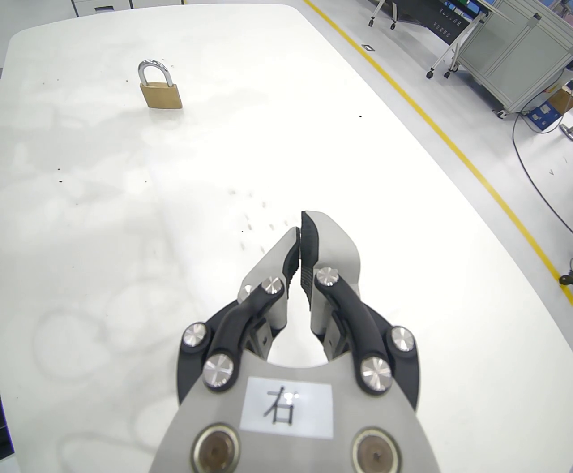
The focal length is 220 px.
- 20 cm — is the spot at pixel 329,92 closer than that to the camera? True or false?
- false
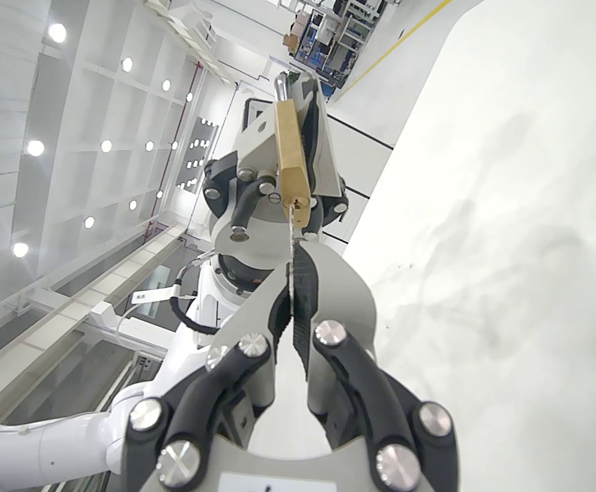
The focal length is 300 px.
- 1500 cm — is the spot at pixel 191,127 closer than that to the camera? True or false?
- true
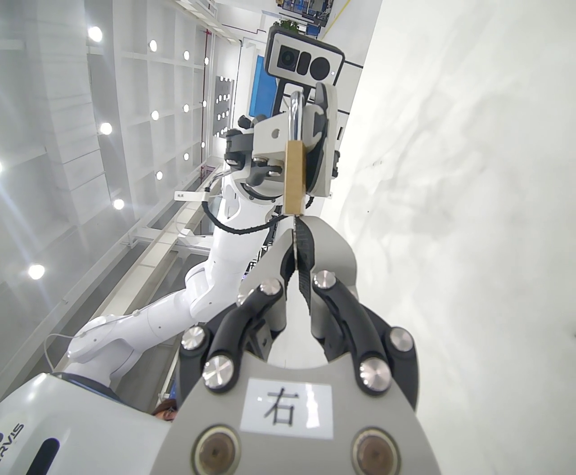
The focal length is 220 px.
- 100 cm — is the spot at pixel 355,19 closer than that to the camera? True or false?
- false
